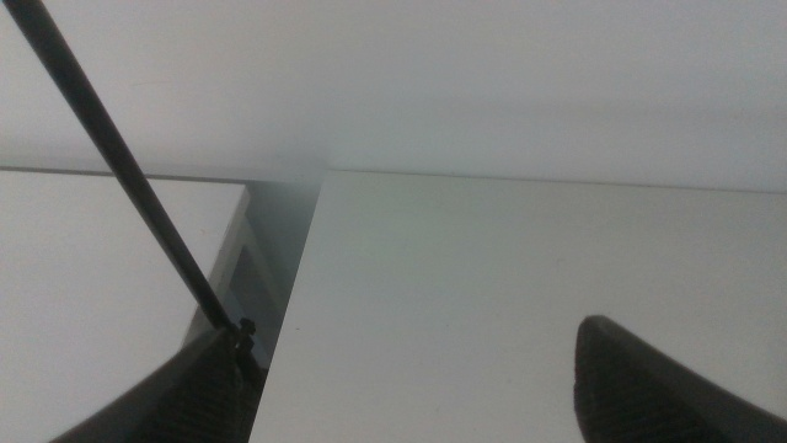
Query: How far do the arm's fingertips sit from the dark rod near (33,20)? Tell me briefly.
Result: The dark rod near (33,20) is located 12.3 in from the end effector's fingertips.
